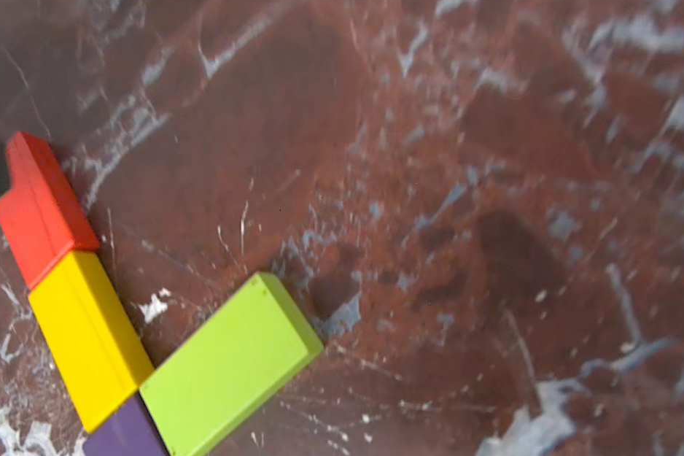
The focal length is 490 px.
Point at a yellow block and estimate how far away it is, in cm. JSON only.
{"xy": [97, 349], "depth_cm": 18.4}
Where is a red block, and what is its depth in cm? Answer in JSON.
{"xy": [43, 222], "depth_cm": 20.2}
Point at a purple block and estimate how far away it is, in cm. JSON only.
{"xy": [126, 453], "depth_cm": 17.3}
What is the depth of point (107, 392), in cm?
18.0
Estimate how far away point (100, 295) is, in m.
0.192
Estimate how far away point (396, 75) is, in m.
0.165
